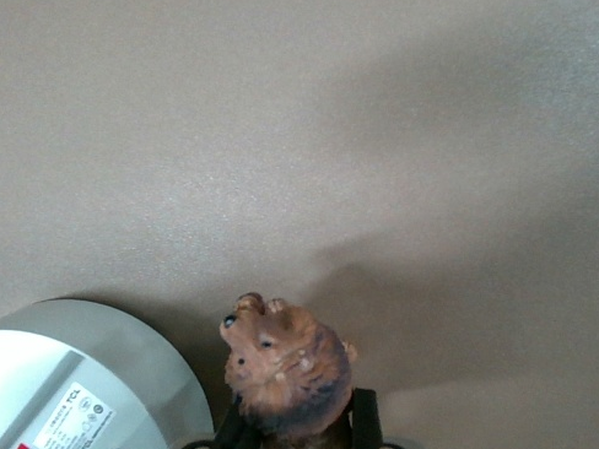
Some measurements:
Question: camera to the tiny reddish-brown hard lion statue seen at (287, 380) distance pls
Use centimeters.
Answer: 11.7 centimeters.

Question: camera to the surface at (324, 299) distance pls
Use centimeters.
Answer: 18.6 centimeters.

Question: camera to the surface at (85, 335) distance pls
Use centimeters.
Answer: 17.5 centimeters.

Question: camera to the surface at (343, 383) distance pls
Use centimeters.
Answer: 12.5 centimeters.

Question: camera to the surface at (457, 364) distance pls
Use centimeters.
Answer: 18.1 centimeters.

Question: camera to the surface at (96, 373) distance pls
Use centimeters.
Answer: 16.8 centimeters.

